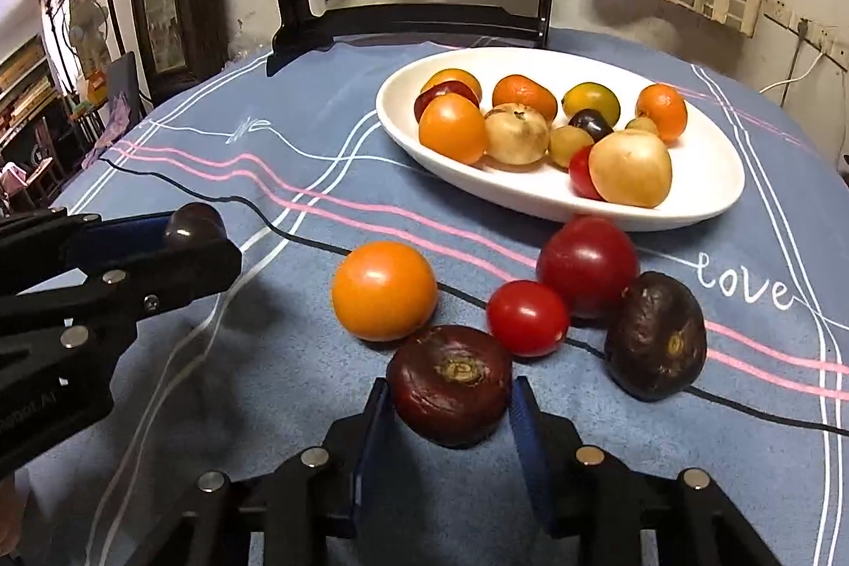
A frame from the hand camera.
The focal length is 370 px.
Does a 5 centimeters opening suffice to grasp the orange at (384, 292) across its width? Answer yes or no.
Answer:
Yes
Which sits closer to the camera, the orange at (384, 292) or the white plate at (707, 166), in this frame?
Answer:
The orange
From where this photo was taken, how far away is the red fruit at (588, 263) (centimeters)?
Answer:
Roughly 12.6 centimeters
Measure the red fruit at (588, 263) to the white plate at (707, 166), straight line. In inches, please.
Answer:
Roughly 6.6 inches
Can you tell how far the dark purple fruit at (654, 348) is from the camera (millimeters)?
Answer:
Roughly 111 millimeters
